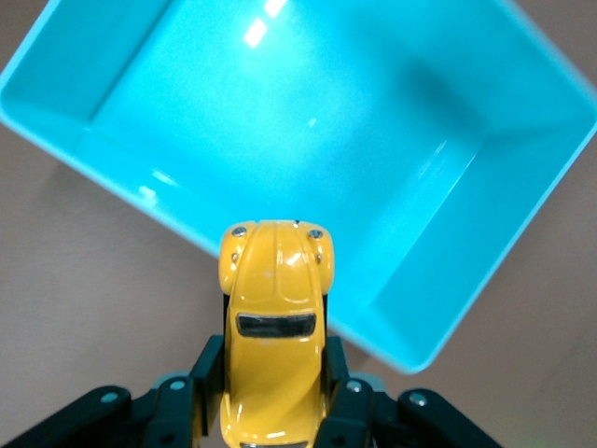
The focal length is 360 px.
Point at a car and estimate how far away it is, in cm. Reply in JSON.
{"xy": [276, 263], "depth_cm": 13.9}
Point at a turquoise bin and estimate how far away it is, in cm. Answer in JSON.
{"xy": [415, 128], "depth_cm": 34.1}
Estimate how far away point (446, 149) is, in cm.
35.0
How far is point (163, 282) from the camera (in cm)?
31.7
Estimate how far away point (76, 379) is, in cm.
31.5
